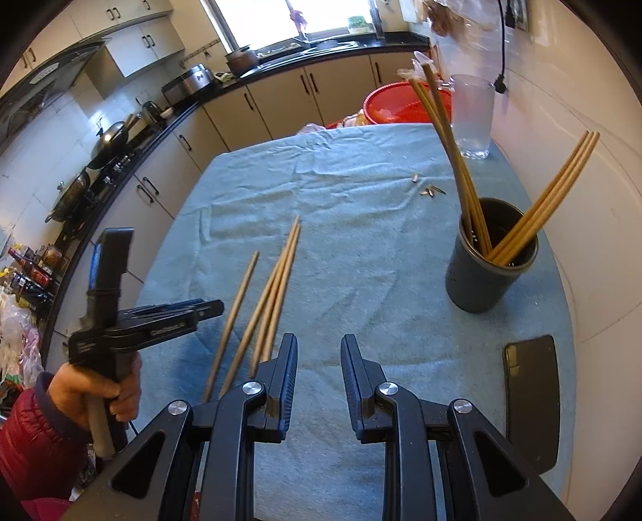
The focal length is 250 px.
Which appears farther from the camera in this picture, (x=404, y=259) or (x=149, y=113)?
(x=149, y=113)

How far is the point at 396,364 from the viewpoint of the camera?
232 millimetres

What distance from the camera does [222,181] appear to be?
1.664ft

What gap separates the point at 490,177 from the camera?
316mm

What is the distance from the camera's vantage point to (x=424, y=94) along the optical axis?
134mm

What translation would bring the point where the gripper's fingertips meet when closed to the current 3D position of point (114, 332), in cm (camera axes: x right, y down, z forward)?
(-15.4, 0.6, 0.8)

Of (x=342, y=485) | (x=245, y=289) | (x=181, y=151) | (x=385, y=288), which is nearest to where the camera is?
(x=342, y=485)

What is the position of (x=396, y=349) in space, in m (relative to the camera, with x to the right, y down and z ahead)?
(0.084, 0.075, 0.240)

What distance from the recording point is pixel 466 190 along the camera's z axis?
0.171 metres

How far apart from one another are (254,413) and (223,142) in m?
1.868

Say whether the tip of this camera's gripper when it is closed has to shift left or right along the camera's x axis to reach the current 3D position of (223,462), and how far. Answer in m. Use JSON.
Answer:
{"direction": "left", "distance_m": 0.025}

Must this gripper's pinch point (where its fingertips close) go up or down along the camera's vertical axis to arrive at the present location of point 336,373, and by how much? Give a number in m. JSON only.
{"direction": "down", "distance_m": 0.064}

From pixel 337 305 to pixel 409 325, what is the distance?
8.6 centimetres

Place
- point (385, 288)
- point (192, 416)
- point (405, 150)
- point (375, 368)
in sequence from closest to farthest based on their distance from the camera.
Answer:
point (192, 416) → point (375, 368) → point (385, 288) → point (405, 150)

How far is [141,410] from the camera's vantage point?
0.893 ft

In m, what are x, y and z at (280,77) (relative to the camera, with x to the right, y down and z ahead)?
(-0.202, -1.153, 1.056)

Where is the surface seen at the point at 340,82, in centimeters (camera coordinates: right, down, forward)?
(13.6, -109.6, 105.9)

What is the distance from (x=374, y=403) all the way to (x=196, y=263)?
0.391 metres

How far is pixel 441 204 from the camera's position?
315mm

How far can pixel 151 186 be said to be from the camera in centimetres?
96.6

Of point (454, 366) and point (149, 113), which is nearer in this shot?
point (454, 366)

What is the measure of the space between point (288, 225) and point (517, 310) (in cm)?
34.0

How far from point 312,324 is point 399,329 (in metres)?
0.099

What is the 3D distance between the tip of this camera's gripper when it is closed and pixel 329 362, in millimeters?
136

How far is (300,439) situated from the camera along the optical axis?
0.216m

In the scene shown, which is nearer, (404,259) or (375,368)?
(375,368)

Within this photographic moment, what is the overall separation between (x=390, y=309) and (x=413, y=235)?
108 millimetres
